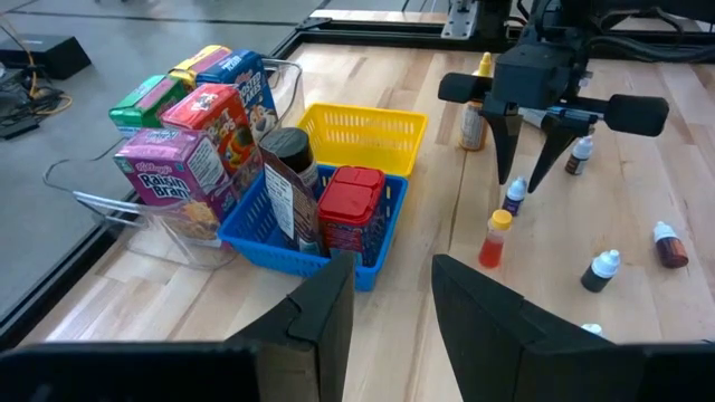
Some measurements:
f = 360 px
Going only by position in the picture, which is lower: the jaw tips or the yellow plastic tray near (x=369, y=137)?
the jaw tips
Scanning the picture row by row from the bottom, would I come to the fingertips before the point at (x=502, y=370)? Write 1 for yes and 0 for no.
0
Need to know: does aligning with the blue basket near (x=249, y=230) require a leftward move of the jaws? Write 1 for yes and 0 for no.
1
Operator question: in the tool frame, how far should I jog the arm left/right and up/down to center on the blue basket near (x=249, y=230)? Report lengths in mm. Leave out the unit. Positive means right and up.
-120, -90
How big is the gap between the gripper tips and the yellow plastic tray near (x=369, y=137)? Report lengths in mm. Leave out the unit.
373
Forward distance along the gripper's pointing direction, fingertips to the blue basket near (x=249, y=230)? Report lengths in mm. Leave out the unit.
228
